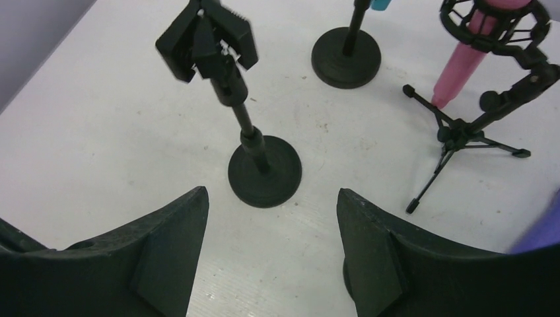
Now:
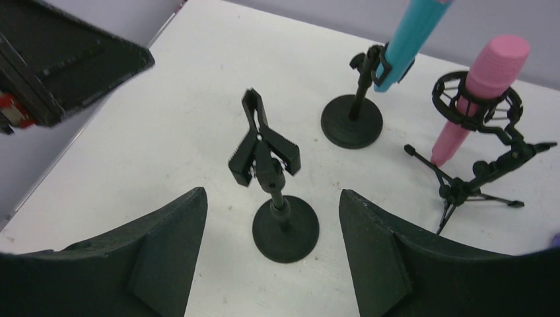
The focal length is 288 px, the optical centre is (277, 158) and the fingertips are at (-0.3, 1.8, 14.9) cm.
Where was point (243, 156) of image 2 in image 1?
[175, 35]
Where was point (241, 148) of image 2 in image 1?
[173, 26]
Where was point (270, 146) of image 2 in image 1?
[215, 25]
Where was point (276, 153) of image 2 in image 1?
[227, 41]
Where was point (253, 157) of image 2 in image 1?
[187, 37]
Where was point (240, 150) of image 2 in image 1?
[171, 27]
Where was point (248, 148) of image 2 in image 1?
[183, 25]
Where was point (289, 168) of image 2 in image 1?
[242, 60]
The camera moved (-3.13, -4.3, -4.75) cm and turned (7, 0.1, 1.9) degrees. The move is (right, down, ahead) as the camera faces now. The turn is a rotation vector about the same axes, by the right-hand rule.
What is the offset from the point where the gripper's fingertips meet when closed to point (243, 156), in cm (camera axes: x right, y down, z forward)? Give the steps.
Match in image 1: (175, 35)
Lens distortion: small
With the camera's turn undone = (175, 35) rotated by (-7, -0.1, -1.9) degrees = (175, 78)
Disparity in y = 78 - 156 = -78 px
Pixels from centre = 78 - 158 = -80 px
Depth = (focal length * move down - pixels from centre * move ahead) / disparity = (288 * (-4.3) - (-80) * (-4.75)) / (-78) = (-1238.4 - 380) / (-78) = -1618.4 / (-78) = 20.7 cm
Right of the camera = (x - centre x) * depth / focal length = (243 - 277) * 20.7 / 288 = -2.4 cm
Down from the camera = (y - centre y) * depth / focal length = (156 - 158) * 20.7 / 288 = -0.1 cm
Offset = (right, down, depth) - fingertips = (-2.4, -0.1, 20.7) - (-0.3, 1.8, 14.9) = (-2.1, -1.9, 5.8) cm
Would the fingertips close on that exact spot? no
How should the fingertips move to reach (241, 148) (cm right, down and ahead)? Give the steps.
Match in image 1: (173, 26)
Lens distortion: small
With the camera's turn undone = (173, 26) rotated by (-7, -0.1, -1.9) degrees = (174, 70)
Disparity in y = 70 - 148 = -78 px
Pixels from centre = 70 - 158 = -88 px
Depth = (focal length * move down - pixels from centre * move ahead) / disparity = (288 * (-4.3) - (-88) * (-4.75)) / (-78) = (-1238.4 - 418) / (-78) = -1656.4 / (-78) = 21.2 cm
Right of the camera = (x - centre x) * depth / focal length = (241 - 277) * 21.2 / 288 = -2.6 cm
Down from the camera = (y - centre y) * depth / focal length = (148 - 158) * 21.2 / 288 = -0.7 cm
Offset = (right, down, depth) - fingertips = (-2.6, -0.7, 21.2) - (-0.3, 1.8, 14.9) = (-2.3, -2.5, 6.3) cm
Would the fingertips close on that exact spot? no
